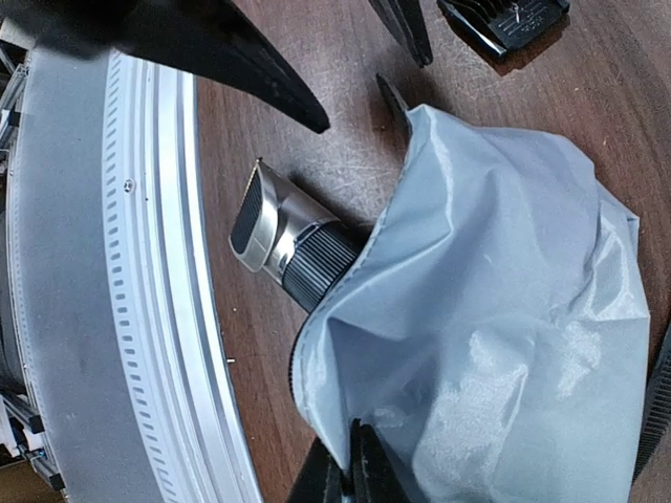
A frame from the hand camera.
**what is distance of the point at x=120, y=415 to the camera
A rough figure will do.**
27 centimeters.

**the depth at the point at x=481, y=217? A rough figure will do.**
About 9 centimeters.

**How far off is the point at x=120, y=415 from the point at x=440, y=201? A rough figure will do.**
About 34 centimeters apart.

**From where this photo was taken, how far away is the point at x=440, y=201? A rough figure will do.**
It's roughly 9 centimeters from the lens.

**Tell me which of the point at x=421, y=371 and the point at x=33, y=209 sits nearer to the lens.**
The point at x=421, y=371 is in front.

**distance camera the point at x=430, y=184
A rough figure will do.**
It's 10 centimeters away.

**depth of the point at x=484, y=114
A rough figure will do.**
Approximately 14 centimeters.

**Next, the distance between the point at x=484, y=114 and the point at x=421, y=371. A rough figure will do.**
~11 centimeters

